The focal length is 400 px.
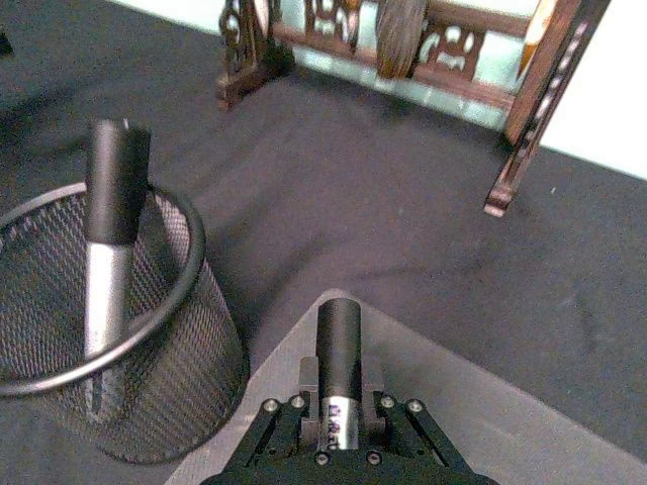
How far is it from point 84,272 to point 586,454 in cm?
24.2

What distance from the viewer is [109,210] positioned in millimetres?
142

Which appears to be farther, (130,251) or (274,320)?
(274,320)

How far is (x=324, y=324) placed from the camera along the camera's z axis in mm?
162

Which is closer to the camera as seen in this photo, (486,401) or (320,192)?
(486,401)

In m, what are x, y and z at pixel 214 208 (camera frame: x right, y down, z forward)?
(-0.076, -0.024, 0.284)

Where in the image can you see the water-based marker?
(339, 356)

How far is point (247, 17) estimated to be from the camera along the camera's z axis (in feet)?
1.088

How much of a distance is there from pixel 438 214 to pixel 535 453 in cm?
15.1

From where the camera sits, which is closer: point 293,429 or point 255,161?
point 293,429

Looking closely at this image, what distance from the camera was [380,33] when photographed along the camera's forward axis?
0.839 feet

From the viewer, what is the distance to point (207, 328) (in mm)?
152

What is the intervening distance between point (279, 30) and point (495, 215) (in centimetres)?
23.1

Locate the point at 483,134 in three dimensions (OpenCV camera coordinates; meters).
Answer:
(0.136, -0.090, 0.332)

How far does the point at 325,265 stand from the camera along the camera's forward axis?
9.82 inches

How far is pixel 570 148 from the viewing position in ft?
1.026

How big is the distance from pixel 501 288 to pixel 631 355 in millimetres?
70

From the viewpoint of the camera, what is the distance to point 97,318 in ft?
0.500
